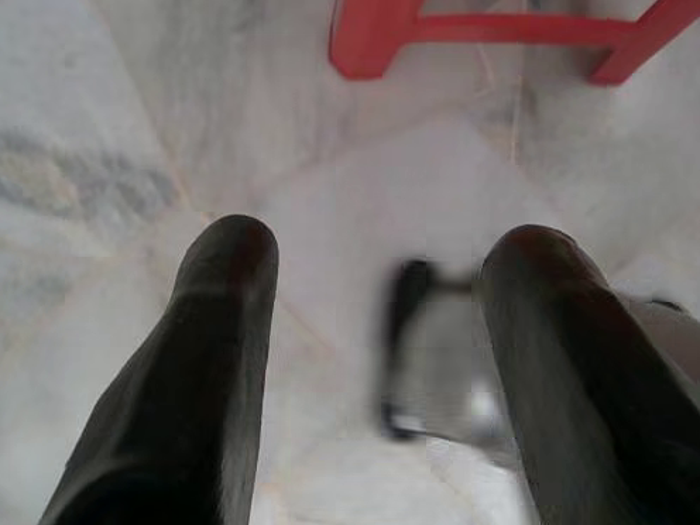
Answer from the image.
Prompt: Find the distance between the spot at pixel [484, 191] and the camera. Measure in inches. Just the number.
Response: 25.2

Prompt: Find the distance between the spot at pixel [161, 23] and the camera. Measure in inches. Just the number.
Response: 24.2

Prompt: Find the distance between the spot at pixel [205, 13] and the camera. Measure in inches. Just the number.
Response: 24.3

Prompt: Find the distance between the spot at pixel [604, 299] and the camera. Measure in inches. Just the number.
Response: 3.1

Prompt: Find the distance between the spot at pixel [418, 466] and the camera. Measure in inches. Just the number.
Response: 25.5

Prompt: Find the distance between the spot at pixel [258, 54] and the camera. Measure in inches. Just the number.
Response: 24.4

